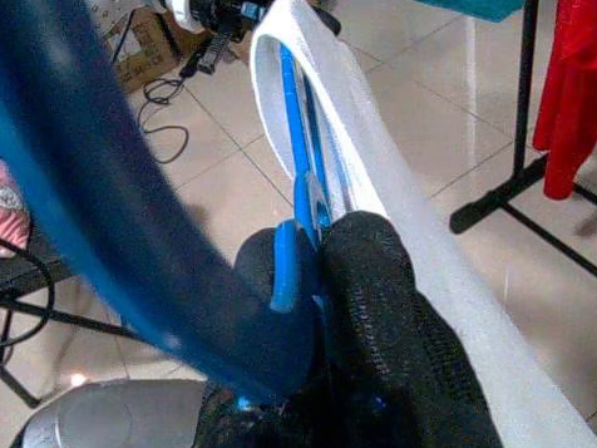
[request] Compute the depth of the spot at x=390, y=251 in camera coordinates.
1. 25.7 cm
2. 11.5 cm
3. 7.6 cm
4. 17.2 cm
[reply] 3. 7.6 cm
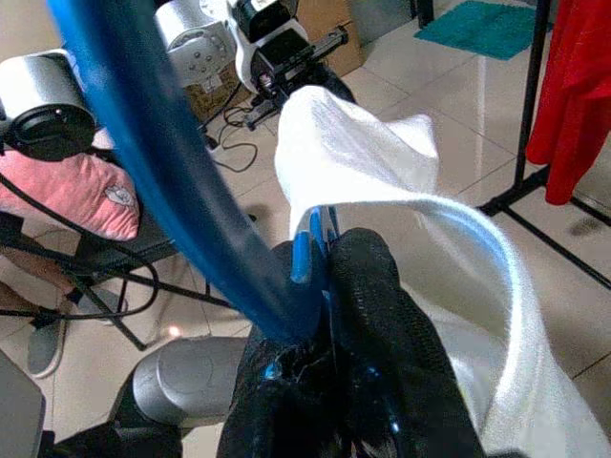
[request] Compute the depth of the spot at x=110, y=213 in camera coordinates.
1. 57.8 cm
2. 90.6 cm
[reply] 2. 90.6 cm
